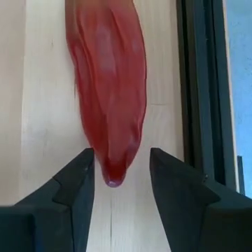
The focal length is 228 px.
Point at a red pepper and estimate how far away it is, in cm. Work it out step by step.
Pixel: (109, 91)
Edge pixels: (79, 95), (145, 83)
Size in pixels = √((145 - 79)² + (95 - 83)²) = 67 px
Real size ≈ 3.6 cm
Distance = focal length · real size / size in pixels = 228 · 3.6 / 67 = 12.3 cm
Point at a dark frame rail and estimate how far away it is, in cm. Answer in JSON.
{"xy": [198, 84], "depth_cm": 13.6}
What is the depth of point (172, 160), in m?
0.093
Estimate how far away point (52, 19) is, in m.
0.139
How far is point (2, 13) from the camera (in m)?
0.136
